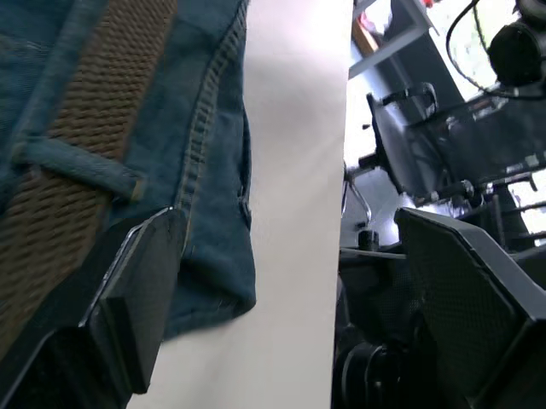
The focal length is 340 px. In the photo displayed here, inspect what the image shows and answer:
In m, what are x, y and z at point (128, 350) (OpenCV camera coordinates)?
(-0.028, 0.029, 0.065)

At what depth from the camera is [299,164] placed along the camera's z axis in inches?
13.20

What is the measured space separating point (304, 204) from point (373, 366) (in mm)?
190

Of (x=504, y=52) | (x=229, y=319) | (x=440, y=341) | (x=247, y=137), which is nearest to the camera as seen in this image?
(x=440, y=341)

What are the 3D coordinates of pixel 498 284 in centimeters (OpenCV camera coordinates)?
(4.2, 1.5, 6.2)

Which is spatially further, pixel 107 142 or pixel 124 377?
pixel 107 142

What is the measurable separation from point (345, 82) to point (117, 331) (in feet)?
1.454

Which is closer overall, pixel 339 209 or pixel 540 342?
pixel 540 342

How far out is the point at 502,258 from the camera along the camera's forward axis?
0.219 feet

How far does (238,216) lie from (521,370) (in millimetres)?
193

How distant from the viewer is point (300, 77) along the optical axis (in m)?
0.387

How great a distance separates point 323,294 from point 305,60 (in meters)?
0.277

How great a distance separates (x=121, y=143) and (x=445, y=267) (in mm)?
160

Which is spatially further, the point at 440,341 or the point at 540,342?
the point at 440,341

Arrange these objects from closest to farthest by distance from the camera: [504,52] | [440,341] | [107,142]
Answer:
[440,341]
[107,142]
[504,52]

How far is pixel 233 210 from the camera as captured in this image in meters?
0.236

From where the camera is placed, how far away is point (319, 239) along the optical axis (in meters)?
0.317

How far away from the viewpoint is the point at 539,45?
0.328m

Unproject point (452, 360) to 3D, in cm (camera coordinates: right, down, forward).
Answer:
(4.1, 3.5, 7.5)

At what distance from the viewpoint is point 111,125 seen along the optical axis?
0.173 metres

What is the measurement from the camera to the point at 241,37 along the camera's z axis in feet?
0.936

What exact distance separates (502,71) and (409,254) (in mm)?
370

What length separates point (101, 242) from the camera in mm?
71
